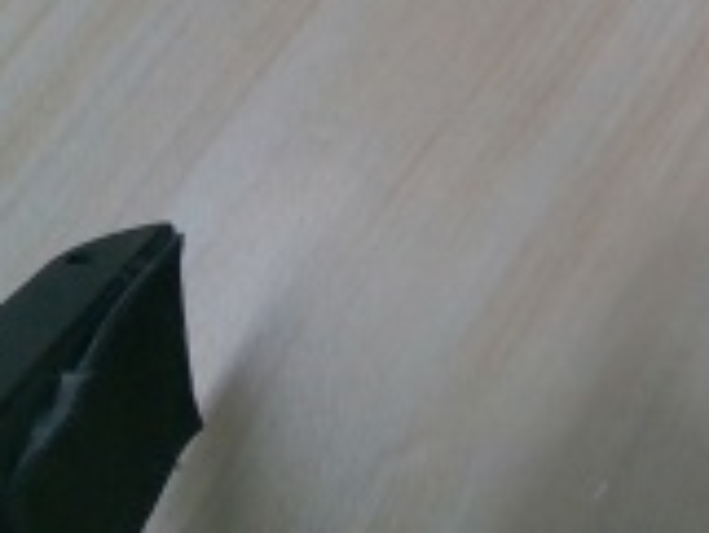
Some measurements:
At what distance from the camera does the spot at pixel column 609, row 354 appear? 120 mm from the camera.
At what distance from the camera does the spot at pixel column 244, row 173 appear? It's roughly 129 mm from the lens.
Does the spot at pixel column 2, row 367 or the spot at pixel column 601, row 491 sit farther from the camera? the spot at pixel column 601, row 491
Is the spot at pixel column 160, row 143 nearer to the camera than the spot at pixel column 121, row 363, or the other way round? That's the spot at pixel column 121, row 363.
